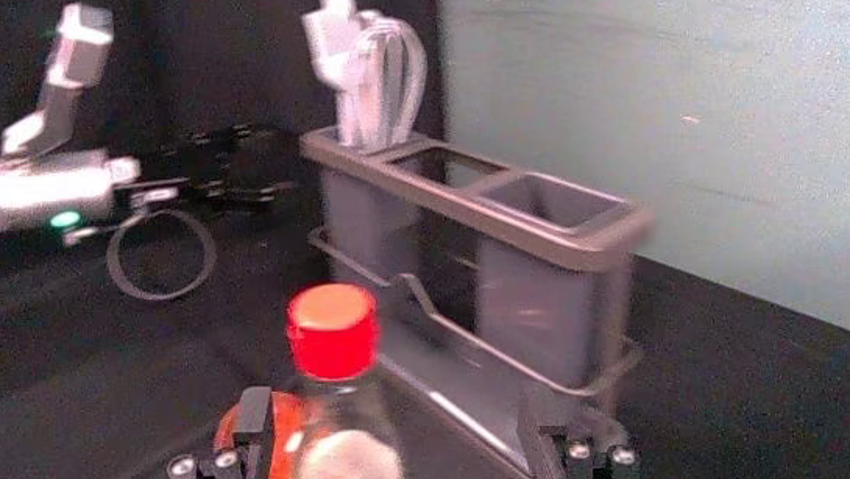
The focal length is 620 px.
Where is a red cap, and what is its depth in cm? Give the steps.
Location: (332, 328)
Opposite edges: (332, 284), (332, 379)
Size in pixels = 379 - 284 = 95 px
Actual size ≈ 3.5 cm
Distance = focal length * actual size / size in pixels = 620 * 3.5 / 95 = 22.8 cm
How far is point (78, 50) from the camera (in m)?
0.403
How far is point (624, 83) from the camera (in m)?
0.845
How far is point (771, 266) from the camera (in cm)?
76.7
